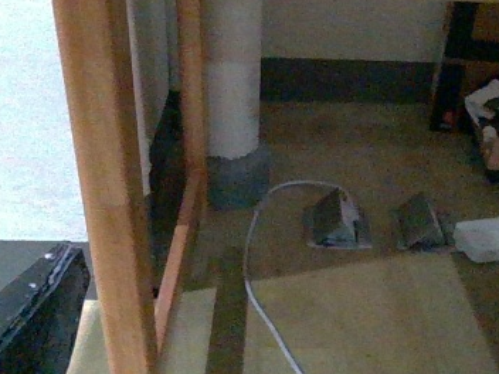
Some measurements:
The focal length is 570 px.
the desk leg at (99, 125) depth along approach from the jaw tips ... 23.3 centimetres
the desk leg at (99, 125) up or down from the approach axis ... down
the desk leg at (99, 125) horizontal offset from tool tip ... 11.2 centimetres to the left
